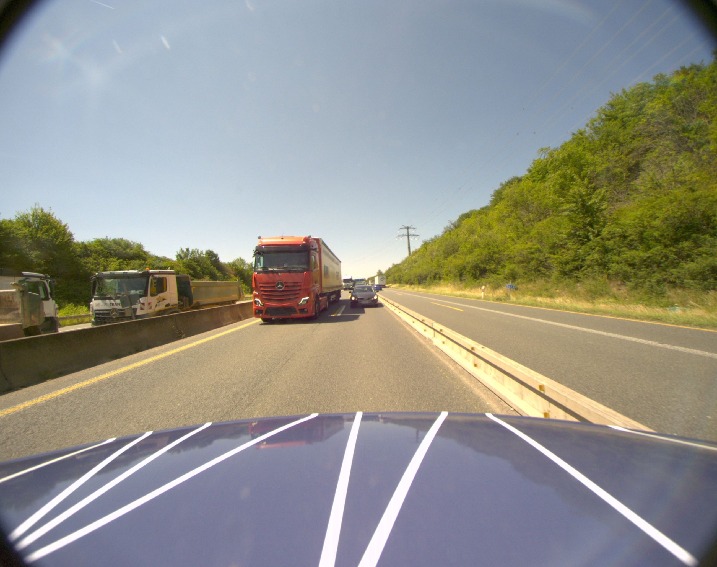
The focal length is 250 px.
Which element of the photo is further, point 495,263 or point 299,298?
point 495,263

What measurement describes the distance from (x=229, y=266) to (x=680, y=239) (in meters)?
74.1

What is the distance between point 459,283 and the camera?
3167cm

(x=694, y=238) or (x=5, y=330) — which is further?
(x=694, y=238)

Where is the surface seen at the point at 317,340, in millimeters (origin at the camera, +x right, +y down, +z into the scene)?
(-1297, 1646, 7657)

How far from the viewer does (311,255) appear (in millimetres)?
10758

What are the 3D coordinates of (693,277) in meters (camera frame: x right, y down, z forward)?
(12.88, -0.32, 9.73)

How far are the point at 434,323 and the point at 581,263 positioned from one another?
1161cm

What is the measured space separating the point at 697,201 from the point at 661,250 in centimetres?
208

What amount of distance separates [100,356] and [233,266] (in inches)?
2602

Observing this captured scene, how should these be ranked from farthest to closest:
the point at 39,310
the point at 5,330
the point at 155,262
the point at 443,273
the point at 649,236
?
the point at 155,262 > the point at 443,273 > the point at 649,236 > the point at 39,310 > the point at 5,330

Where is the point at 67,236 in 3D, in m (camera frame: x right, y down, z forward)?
(-32.26, -5.48, 27.78)

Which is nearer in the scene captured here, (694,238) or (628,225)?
(694,238)

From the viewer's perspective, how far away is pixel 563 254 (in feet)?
49.7

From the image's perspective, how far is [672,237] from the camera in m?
10.9

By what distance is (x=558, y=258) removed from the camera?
1559 cm

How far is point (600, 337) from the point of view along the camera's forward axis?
22.1 ft

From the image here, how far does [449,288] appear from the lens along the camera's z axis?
33660 mm

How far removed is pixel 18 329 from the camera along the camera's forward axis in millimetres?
7382

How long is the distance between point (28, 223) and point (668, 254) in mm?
49476

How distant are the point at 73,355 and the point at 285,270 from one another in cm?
612

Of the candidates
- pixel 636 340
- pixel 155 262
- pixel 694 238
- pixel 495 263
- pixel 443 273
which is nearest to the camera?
pixel 636 340

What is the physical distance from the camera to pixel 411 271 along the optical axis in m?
61.3
